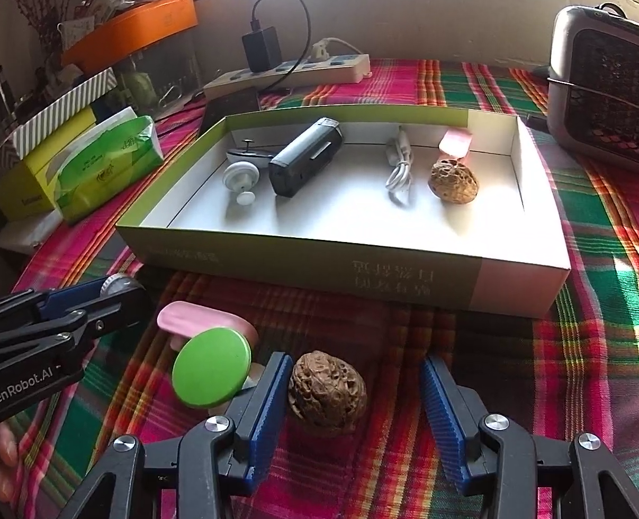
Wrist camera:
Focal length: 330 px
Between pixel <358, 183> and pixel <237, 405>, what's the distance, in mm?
Close to 164 mm.
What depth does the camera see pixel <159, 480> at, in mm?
Estimated at 62 mm.
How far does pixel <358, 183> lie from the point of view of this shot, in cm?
I'd estimate 21.2 cm.
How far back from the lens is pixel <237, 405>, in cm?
Pixel <237, 405> sits about 8.6 cm away.
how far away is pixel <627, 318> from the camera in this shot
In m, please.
It's about 0.107 m away.
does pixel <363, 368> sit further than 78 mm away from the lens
Yes.
